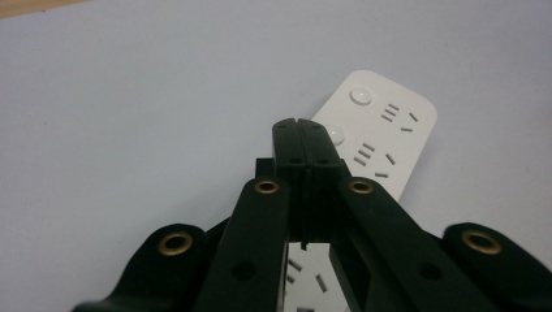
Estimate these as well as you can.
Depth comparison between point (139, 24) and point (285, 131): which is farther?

point (139, 24)

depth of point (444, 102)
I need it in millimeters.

246 millimeters

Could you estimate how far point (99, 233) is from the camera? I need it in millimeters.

162 millimeters

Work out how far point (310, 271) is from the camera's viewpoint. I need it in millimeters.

131 millimeters

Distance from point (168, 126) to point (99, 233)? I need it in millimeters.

84 millimeters

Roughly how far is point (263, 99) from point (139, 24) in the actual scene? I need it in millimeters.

155 millimeters

